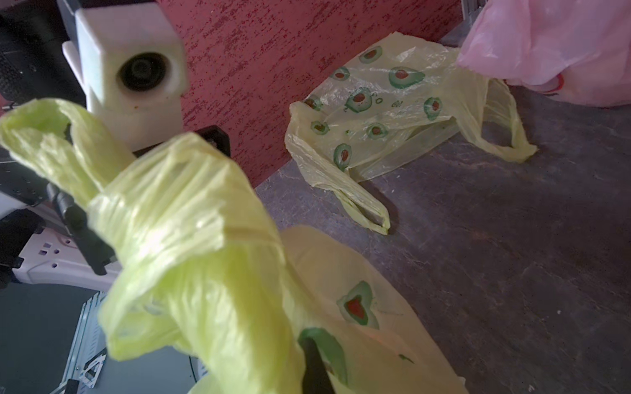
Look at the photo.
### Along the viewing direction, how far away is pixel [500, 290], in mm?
It's roughly 361mm from the lens.

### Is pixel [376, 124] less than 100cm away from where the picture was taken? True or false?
True

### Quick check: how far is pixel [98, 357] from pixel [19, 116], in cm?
About 79.9cm.

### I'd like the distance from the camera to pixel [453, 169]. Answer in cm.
I'd estimate 47.7cm.

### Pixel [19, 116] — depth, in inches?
The depth is 3.6in.

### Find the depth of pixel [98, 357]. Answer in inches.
Its depth is about 25.0in.

